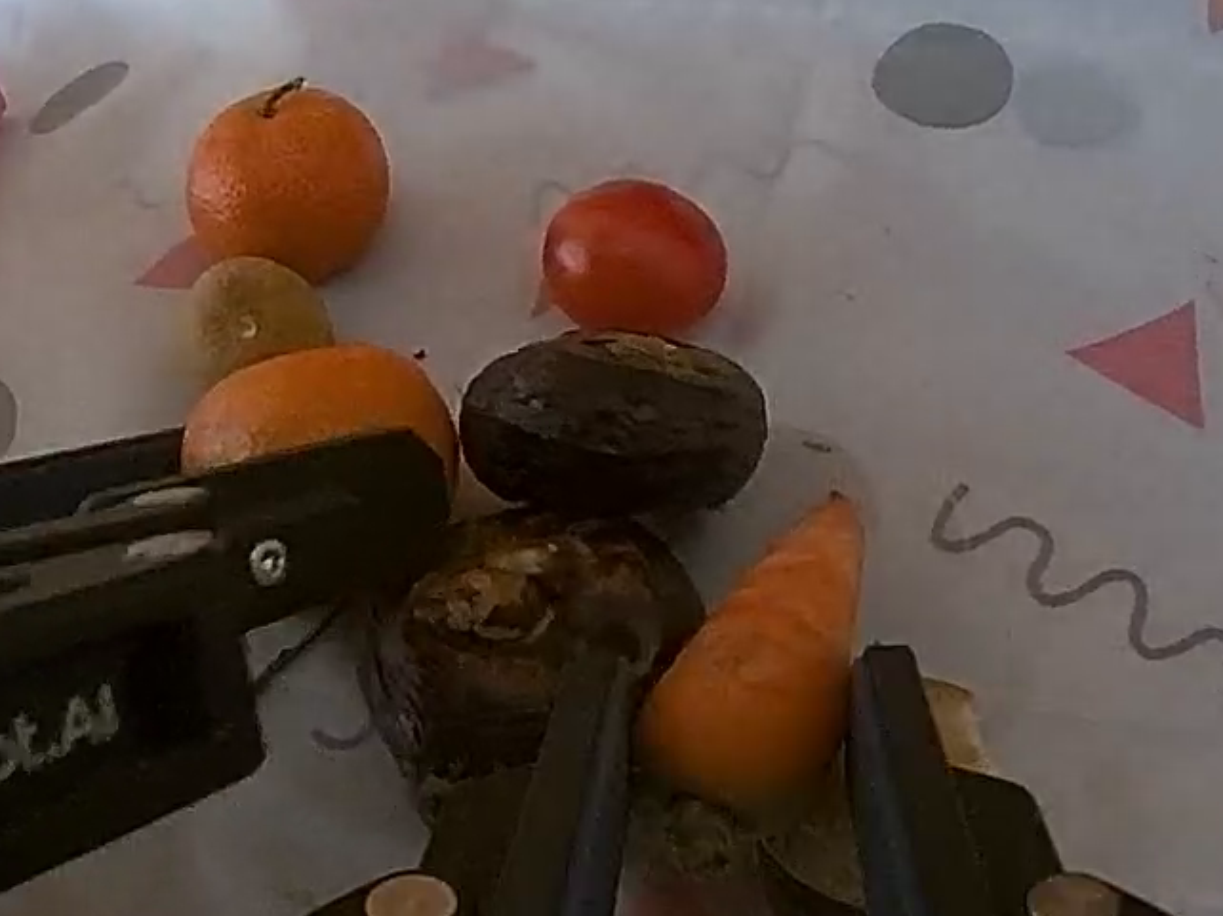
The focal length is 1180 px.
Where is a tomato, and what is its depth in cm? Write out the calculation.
Pixel: (629, 254)
Opposite edges: (541, 247), (725, 264)
Size in pixels = sqrt((725 - 541)^2 + (264 - 247)^2) = 185 px
Real size: about 3.0 cm
Distance from the camera = focal length * real size / size in pixels = 1180 * 3.0 / 185 = 19.1 cm
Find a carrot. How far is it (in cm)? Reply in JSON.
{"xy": [745, 718], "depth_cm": 11.1}
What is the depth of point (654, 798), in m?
0.112
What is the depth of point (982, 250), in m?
0.207
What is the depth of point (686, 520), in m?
0.172
